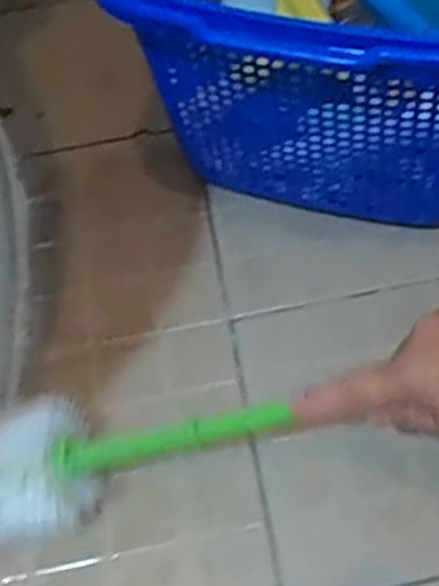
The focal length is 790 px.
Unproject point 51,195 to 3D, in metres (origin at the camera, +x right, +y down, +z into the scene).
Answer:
(-0.140, -0.082, 0.667)

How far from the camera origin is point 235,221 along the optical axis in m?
0.630

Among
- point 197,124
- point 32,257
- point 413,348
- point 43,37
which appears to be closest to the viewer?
point 413,348

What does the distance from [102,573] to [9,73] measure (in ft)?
1.552

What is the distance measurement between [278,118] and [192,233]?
0.143m

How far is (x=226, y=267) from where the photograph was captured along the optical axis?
609 millimetres

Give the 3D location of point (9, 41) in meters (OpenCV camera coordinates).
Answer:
(-0.208, -0.250, 0.781)

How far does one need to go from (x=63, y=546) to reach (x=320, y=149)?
0.308m

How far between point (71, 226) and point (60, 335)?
0.101 m

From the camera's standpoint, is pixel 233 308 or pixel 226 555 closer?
pixel 226 555

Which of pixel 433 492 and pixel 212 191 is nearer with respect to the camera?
pixel 433 492

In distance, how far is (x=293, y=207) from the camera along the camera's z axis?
0.623 m

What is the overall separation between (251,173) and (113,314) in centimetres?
15.0

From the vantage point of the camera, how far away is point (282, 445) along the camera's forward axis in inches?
21.00

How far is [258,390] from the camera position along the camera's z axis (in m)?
0.557

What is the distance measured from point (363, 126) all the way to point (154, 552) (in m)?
0.300

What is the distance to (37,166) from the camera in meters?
0.686

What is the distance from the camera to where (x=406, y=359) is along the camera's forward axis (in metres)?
0.407

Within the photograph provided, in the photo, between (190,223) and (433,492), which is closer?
(433,492)

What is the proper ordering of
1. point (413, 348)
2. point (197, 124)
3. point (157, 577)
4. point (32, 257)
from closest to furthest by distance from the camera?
point (413, 348) → point (157, 577) → point (197, 124) → point (32, 257)

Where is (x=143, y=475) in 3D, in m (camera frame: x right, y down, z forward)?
(-0.049, 0.119, 0.534)

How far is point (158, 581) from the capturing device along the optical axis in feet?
1.639

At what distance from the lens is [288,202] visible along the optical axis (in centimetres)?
62.2
